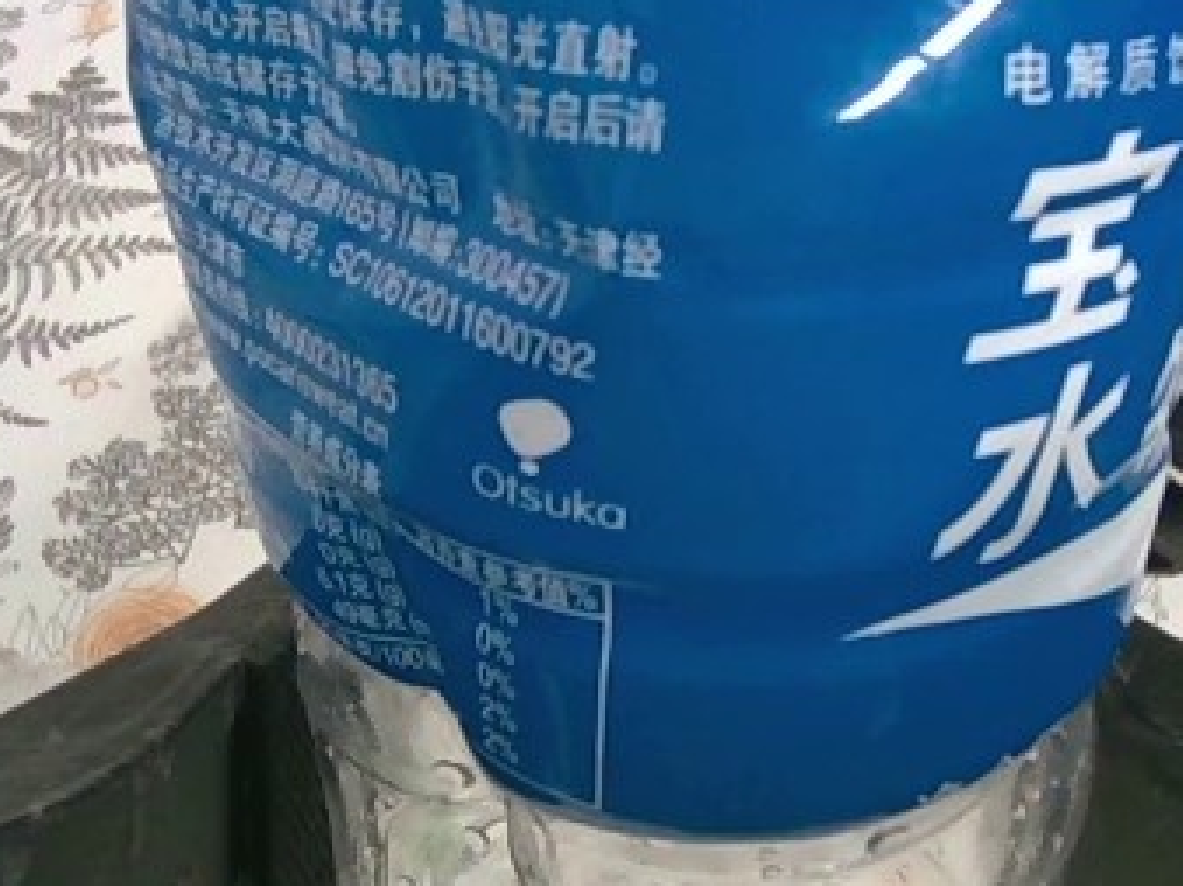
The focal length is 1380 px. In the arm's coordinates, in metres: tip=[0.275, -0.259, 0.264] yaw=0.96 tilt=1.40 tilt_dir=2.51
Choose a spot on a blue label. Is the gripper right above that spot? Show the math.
Blue label: at (684, 218)
Where the gripper would land: (680, 536)
Error right in the image ~ -0.008 m
Error up in the image ~ -0.025 m (as if seen from straight overhead; perspective puts the point's pixel above the landing spot)
Image right, in the arm's axes = (cos(yaw), sin(yaw)) = (cos(0.96), sin(0.96)) = (0.574, 0.819)
Image up, in the arm's axes = (-sin(yaw), cos(yaw)) = (-0.819, 0.574)
Move = error right * image right + error up * image up = -0.008 * (0.574, 0.819) + (-0.025) * (-0.819, 0.574) = (0.016, -0.021) m
New position = tip + move = (0.275, -0.259) + (0.016, -0.021) = (0.291, -0.280) m
Length of the move = sqrt(0.016**2 + (-0.021)**2) = 0.026 m
Lined up (within 0.02 m)? 0.026 >= 0.02, so no
